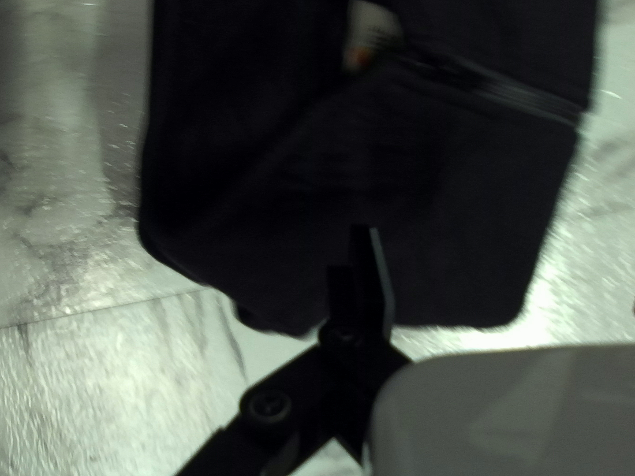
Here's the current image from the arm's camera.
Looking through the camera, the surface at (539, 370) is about 0.074 metres away.
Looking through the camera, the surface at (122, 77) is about 0.284 metres away.
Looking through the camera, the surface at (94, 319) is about 0.298 metres away.
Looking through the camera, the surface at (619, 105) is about 0.319 metres away.
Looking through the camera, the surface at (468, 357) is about 0.077 metres away.
